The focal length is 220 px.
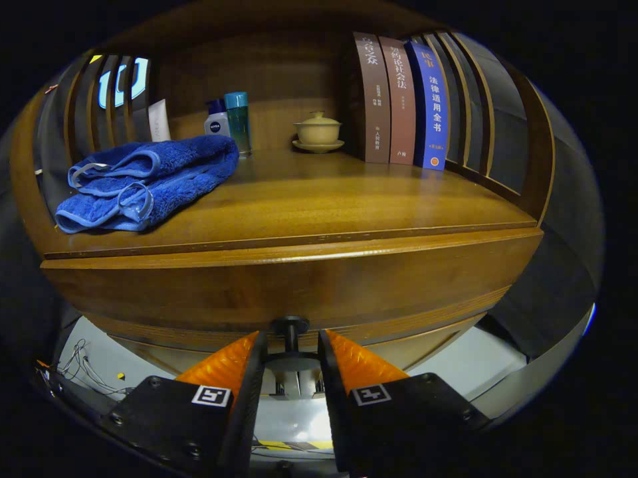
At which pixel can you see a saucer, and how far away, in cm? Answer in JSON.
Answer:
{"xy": [318, 147], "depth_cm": 31.8}

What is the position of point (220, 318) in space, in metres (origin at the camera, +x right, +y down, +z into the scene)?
(-0.061, 0.058, 0.119)

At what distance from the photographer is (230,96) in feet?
0.81

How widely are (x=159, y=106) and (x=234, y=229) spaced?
0.36 meters

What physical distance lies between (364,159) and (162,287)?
288 millimetres

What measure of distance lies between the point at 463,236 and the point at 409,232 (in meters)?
0.04

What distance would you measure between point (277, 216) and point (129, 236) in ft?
0.36

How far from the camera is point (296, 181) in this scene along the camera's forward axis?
19.7cm

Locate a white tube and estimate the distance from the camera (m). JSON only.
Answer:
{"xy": [159, 121], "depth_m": 0.244}

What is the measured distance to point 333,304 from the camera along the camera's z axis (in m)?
0.12

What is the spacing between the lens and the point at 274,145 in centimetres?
39.1

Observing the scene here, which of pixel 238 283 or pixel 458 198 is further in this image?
pixel 458 198

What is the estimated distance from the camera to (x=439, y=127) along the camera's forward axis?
230mm

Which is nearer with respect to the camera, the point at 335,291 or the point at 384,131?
the point at 335,291

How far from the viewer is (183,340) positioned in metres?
0.12

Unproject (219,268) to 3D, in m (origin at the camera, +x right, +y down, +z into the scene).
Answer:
(-0.049, 0.017, 0.099)

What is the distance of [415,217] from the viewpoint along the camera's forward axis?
0.13m

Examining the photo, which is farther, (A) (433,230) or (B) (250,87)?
(B) (250,87)

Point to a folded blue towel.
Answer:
(149, 182)

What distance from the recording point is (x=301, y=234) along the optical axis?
114mm
